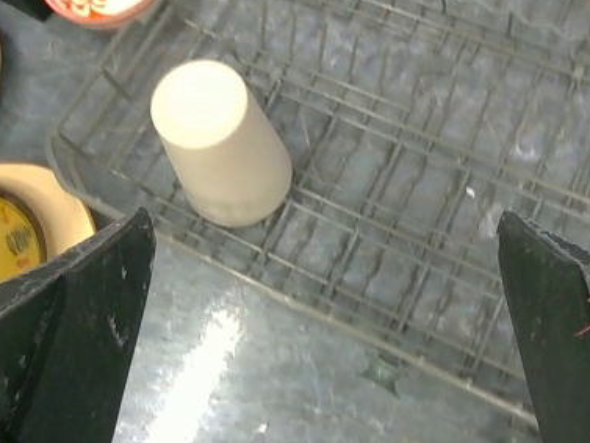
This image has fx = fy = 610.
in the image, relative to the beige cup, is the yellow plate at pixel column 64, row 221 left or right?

left

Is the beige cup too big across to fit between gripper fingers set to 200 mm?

no

